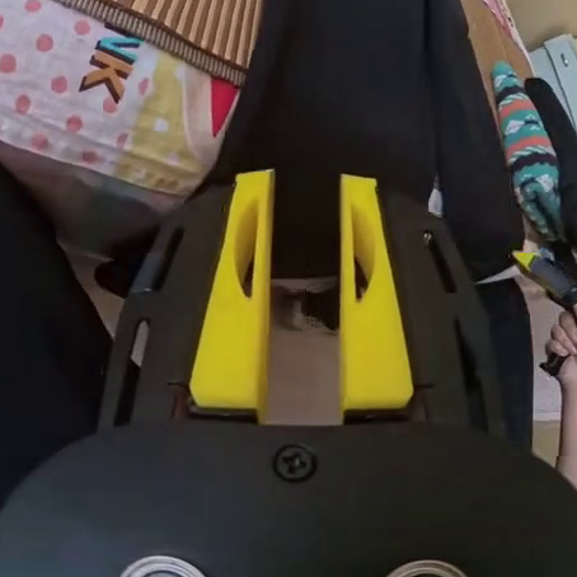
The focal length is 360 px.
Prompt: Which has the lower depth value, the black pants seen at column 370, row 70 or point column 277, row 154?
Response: point column 277, row 154

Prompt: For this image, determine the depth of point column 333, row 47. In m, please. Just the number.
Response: 0.319

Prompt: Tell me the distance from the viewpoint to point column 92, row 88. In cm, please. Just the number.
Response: 19.1

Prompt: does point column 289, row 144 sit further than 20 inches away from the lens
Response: no

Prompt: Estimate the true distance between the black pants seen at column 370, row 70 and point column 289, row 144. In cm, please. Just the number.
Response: 17.2

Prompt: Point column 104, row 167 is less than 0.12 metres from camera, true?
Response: no

